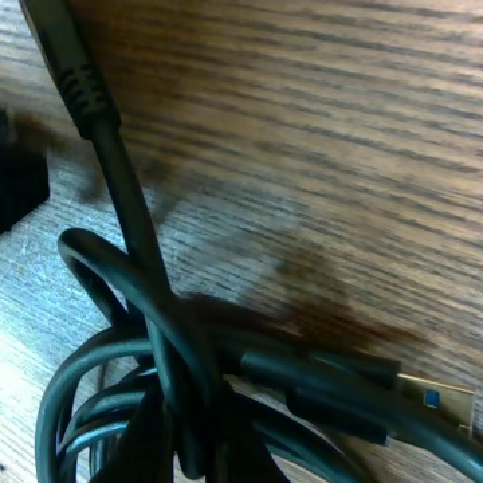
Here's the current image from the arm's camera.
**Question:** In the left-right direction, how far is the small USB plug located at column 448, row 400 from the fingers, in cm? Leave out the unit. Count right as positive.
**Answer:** +5.1

